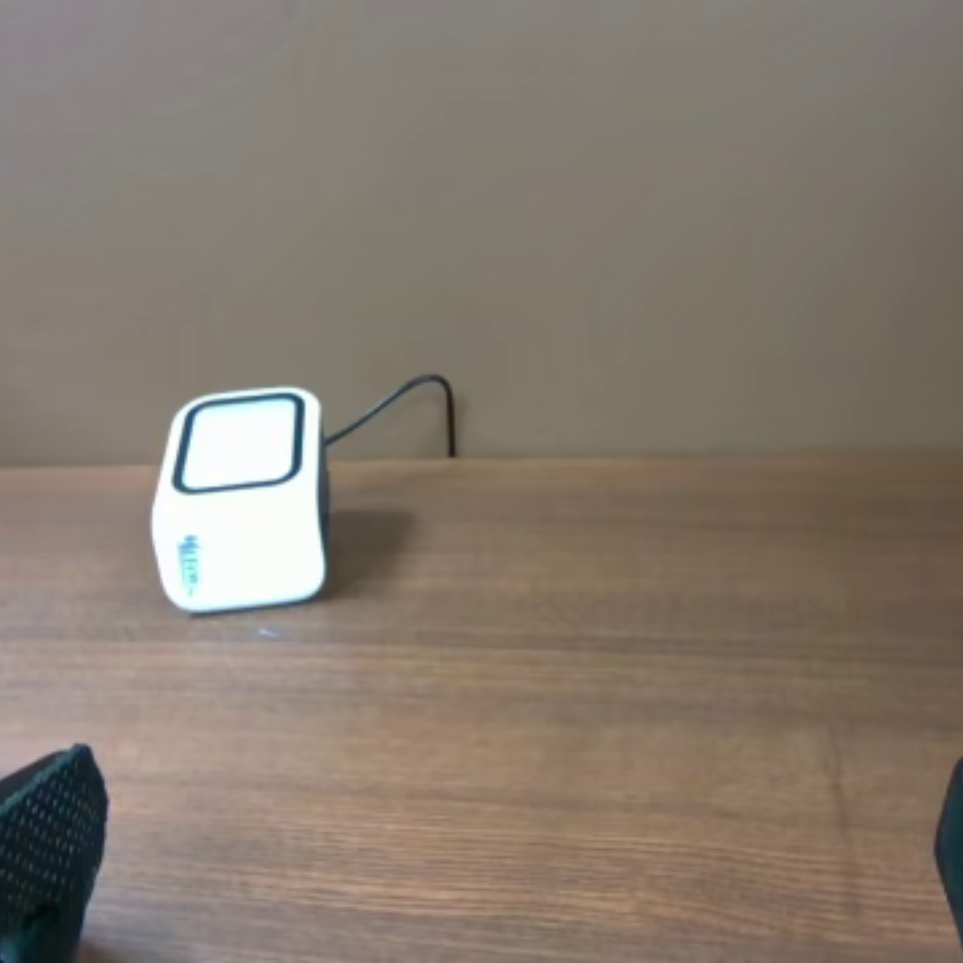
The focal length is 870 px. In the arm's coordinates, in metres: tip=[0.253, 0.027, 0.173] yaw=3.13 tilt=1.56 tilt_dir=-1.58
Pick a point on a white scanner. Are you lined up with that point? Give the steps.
White scanner: at (242, 493)
Where the gripper would land, going straight down: below the image
Error right in the image ≈ -0.161 m
Error up in the image ≈ 0.347 m
Image right, in the arm's axes = (cos(yaw), sin(yaw)) = (cos(3.13), sin(3.13)) = (-1.000, 0.012)
Image up, in the arm's axes = (-sin(yaw), cos(yaw)) = (-0.012, -1.000)
Move = error right · image right + error up · image up = -0.161 · (-1.000, 0.012) + 0.347 · (-0.012, -1.000) = (0.157, -0.349) m
Goal = tip + move = (0.253, 0.027) + (0.157, -0.349) = (0.410, -0.322) m
Length of the move = √(0.157² + (-0.349)²) = 0.383 m
Lined up (within 0.02 m)? 0.383 ≥ 0.02, so no
